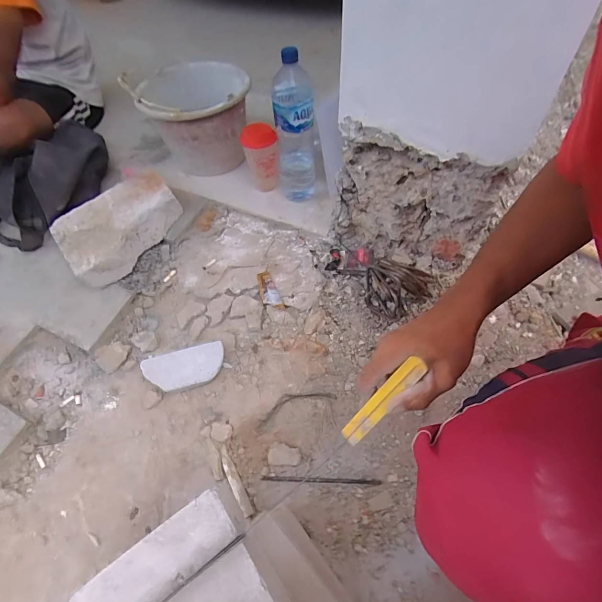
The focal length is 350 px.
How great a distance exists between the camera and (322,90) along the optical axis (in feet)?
4.222

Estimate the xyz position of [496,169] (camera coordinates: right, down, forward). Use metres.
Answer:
(0.297, -0.201, 0.534)

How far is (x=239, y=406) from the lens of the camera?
0.649 meters

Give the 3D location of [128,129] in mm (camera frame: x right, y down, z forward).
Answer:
(-553, -550, 1129)

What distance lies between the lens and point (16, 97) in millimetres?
786

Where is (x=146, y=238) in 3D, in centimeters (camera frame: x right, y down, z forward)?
(-35.0, -14.2, 79.3)

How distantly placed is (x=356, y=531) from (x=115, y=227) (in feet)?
2.399

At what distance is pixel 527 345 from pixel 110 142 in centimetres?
121.0

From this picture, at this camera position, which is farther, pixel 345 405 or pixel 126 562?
pixel 345 405

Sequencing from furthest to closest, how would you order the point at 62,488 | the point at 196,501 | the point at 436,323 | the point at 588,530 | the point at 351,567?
the point at 62,488, the point at 351,567, the point at 196,501, the point at 436,323, the point at 588,530

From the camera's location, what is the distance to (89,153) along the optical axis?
0.861m

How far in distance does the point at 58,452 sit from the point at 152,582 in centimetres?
39.4

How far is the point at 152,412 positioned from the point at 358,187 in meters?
0.582

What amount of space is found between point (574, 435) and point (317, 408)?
45.0 cm

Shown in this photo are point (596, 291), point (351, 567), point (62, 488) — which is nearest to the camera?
point (351, 567)

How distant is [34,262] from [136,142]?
504mm

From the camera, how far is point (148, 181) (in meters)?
0.807

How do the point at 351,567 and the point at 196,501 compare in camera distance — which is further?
the point at 351,567

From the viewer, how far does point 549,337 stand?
0.651m

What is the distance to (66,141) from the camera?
32.86 inches

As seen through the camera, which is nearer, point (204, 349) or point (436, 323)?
point (436, 323)

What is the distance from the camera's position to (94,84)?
1.040 meters

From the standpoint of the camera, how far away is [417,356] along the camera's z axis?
0.339 metres
